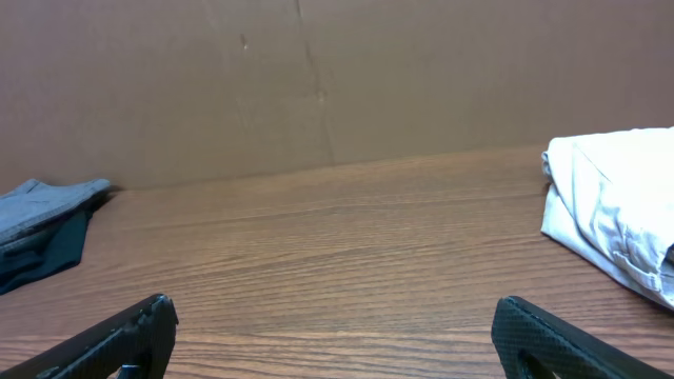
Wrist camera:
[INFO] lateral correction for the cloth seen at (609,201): Right: 0.25 m
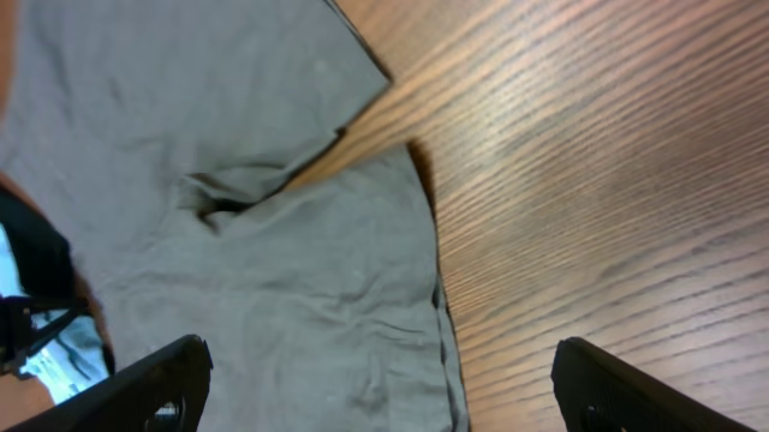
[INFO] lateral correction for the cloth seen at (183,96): Left: 0.18 m
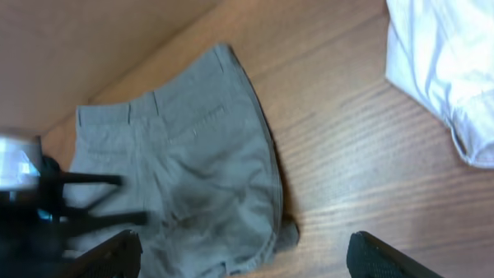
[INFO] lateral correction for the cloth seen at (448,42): Right: 0.19 m
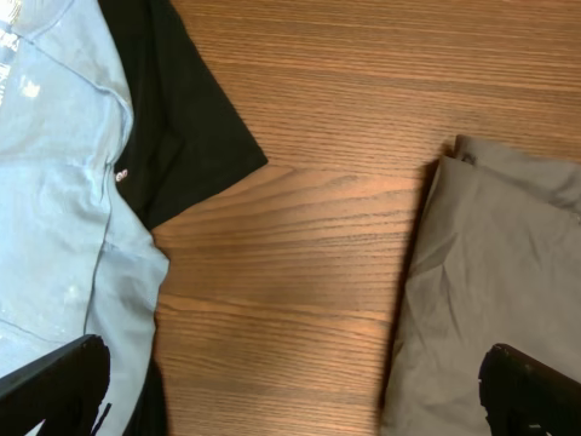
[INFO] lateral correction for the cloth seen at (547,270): Right: 0.21 m
